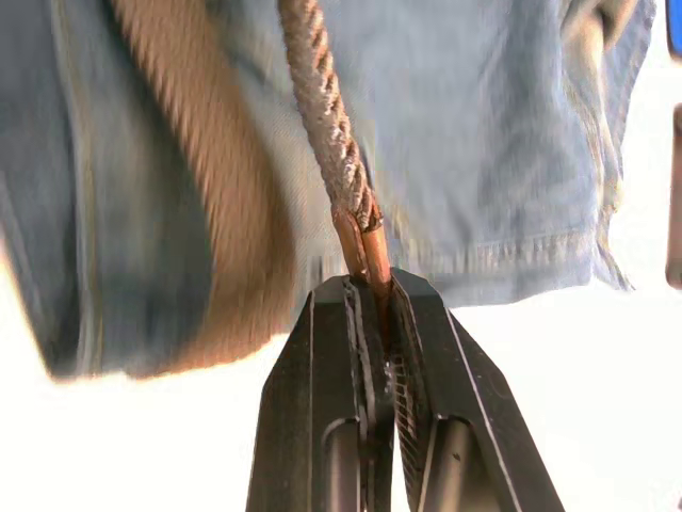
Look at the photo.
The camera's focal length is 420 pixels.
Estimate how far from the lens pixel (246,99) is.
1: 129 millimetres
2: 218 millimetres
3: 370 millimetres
1: 129 millimetres

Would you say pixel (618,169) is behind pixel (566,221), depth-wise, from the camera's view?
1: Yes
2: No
1: Yes

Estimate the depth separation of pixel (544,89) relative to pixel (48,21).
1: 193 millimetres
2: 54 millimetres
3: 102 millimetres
3: 102 millimetres

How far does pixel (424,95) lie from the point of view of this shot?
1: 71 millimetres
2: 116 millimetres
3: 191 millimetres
3: 191 millimetres

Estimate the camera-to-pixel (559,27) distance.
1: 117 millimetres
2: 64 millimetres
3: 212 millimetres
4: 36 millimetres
3: 212 millimetres

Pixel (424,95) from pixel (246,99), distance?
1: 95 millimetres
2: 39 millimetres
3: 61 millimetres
1: 95 millimetres

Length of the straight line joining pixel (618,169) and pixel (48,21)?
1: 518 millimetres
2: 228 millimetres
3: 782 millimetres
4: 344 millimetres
4: 344 millimetres

